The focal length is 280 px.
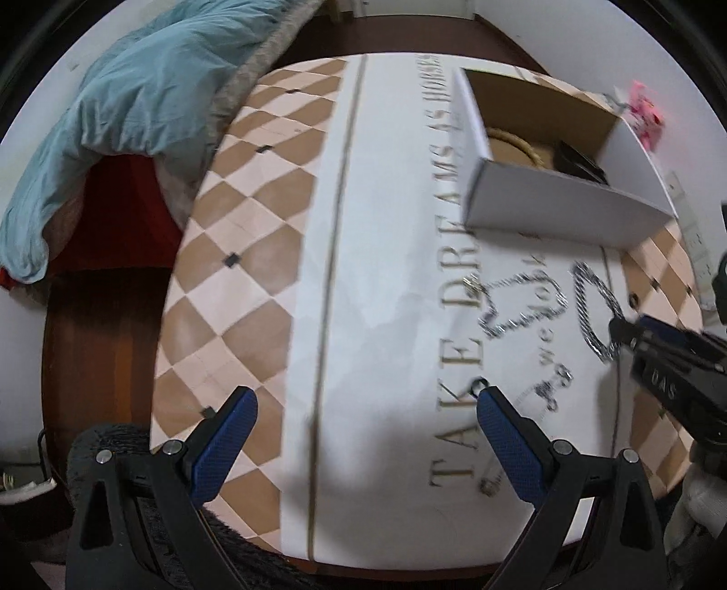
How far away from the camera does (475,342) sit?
0.546 feet

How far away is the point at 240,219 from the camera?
0.691ft

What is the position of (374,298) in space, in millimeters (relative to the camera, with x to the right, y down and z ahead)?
(6, -6, 181)

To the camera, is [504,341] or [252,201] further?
[252,201]

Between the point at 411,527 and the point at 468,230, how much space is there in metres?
0.209

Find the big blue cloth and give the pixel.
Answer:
[136, 91]

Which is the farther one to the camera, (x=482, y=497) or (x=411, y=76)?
(x=411, y=76)

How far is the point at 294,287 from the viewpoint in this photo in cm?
18.9

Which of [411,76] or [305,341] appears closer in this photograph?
[305,341]

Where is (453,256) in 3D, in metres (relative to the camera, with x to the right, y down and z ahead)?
(0.061, -0.036, 0.183)

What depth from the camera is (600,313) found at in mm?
159

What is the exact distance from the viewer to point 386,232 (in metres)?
0.192

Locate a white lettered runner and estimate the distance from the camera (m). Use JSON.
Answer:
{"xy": [386, 272], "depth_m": 0.184}

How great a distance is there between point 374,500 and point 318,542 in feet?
0.179

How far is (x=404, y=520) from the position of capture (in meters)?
0.141

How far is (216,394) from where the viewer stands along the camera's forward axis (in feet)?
0.572

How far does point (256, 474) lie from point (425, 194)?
0.238m

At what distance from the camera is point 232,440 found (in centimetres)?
8.4

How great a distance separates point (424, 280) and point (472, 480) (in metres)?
0.136
